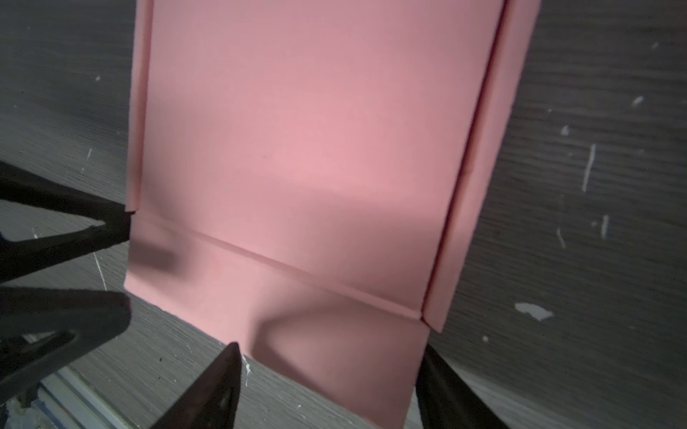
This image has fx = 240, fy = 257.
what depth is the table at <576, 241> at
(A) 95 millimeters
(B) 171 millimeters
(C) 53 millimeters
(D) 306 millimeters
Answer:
A
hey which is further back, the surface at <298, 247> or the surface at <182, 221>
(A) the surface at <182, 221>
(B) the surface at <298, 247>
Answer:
A
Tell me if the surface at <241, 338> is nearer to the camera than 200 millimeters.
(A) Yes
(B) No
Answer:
A
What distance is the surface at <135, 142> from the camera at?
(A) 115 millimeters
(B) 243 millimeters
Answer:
A
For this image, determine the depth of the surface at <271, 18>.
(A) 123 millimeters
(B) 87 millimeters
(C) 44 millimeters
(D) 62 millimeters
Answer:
B
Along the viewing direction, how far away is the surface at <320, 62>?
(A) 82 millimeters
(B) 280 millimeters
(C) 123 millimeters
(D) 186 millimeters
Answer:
A
